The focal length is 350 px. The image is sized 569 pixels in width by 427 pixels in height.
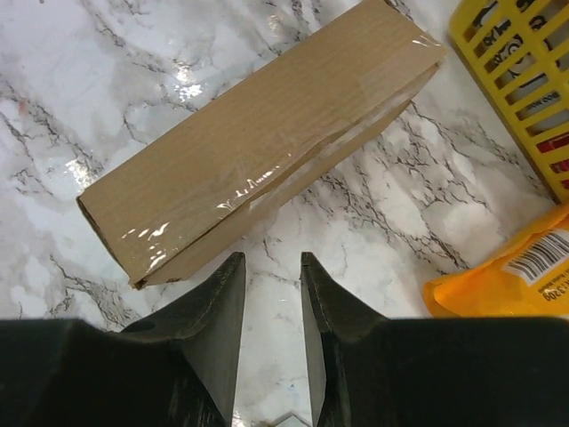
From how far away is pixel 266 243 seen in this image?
25.0 centimetres

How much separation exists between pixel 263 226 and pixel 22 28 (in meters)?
0.223

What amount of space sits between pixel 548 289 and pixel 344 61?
0.588 ft

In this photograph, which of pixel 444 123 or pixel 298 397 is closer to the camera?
pixel 298 397

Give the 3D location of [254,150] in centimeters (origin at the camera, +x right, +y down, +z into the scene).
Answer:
(-1.4, -2.8, 15.4)

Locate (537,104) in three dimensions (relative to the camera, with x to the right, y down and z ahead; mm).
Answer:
(172, -76, 237)

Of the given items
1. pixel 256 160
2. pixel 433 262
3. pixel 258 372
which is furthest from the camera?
pixel 433 262

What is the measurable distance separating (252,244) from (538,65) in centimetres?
22.0

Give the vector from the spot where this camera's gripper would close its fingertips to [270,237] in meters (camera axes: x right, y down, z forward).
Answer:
(-0.006, -0.004, 0.102)

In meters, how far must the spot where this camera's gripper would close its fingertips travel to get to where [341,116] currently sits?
0.071

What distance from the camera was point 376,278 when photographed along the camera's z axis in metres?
0.256

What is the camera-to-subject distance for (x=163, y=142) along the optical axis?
157 mm

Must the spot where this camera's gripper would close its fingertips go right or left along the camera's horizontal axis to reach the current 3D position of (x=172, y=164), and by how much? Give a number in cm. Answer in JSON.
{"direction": "left", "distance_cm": 4.4}

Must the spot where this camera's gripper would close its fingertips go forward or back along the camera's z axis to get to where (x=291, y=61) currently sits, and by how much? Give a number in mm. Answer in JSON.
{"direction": "forward", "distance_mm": 19}

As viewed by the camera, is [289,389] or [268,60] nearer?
[289,389]

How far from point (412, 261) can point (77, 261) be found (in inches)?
9.37

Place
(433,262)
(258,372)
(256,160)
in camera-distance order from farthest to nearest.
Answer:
(433,262), (258,372), (256,160)

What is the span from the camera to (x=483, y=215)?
27.1cm

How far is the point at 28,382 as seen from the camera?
0.031m

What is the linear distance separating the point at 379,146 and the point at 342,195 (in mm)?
48

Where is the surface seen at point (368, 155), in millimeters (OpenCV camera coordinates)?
(62, -46, 266)

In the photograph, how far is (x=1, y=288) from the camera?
229 millimetres

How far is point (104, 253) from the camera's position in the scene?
0.780 ft

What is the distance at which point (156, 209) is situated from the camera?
0.483 ft

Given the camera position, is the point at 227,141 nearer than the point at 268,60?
Yes

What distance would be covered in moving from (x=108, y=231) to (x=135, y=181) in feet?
0.080

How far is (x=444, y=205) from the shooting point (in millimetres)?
268
